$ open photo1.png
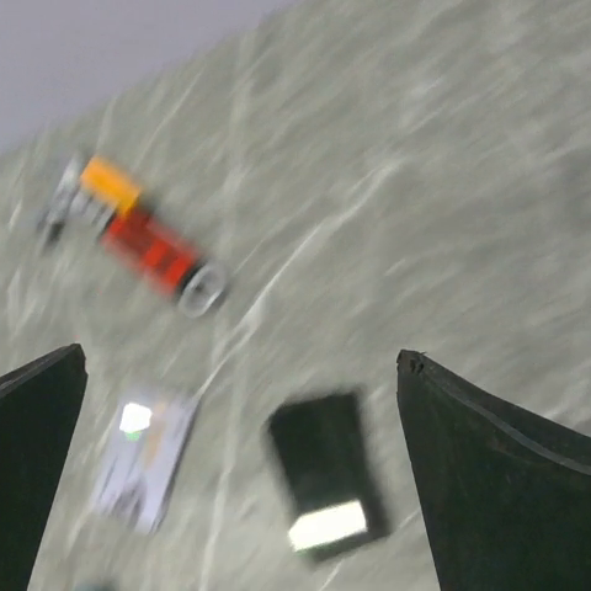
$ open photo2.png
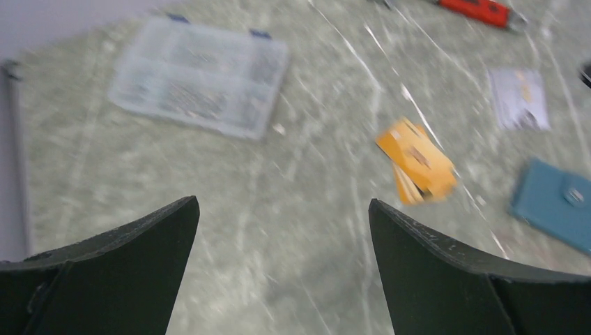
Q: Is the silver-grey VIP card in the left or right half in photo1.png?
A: Left.
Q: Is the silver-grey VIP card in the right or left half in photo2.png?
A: Right.
